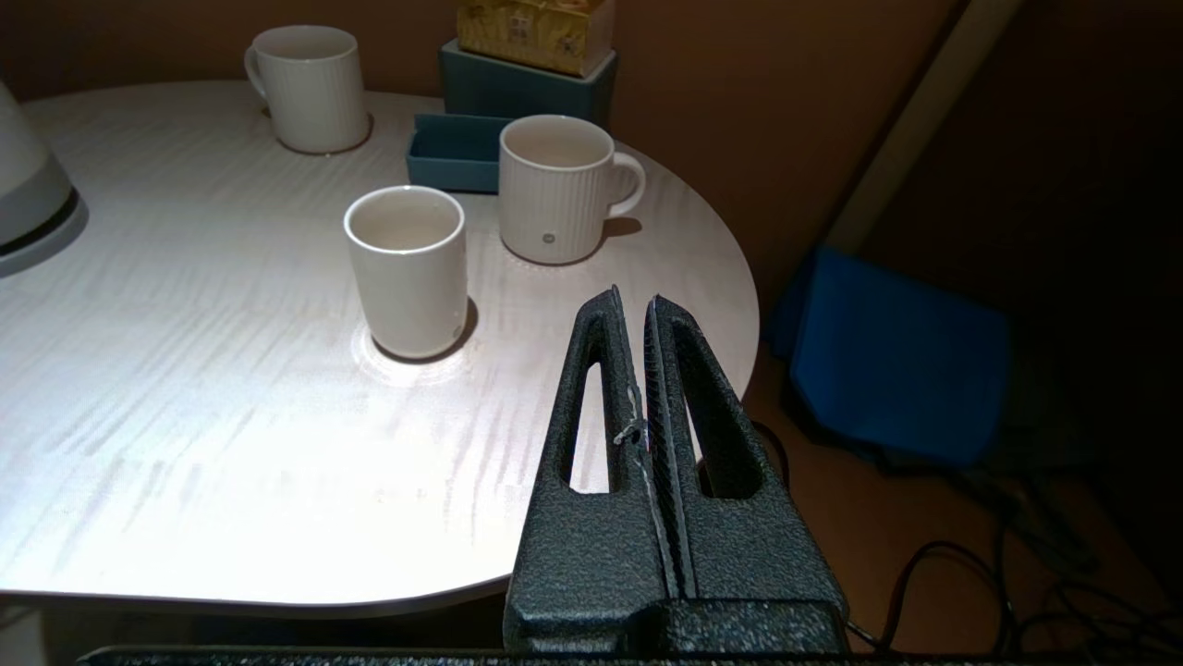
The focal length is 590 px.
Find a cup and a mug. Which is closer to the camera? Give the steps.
Cup: pixel (577, 172), depth ≈ 43.6 cm
Mug: pixel (404, 220), depth ≈ 39.4 cm
Compare the depths: 39.4 < 43.6
Closer to the camera: mug
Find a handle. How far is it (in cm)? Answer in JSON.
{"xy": [252, 54], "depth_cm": 57.1}
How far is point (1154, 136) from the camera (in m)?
0.629
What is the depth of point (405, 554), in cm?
31.5
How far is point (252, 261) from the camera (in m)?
0.475
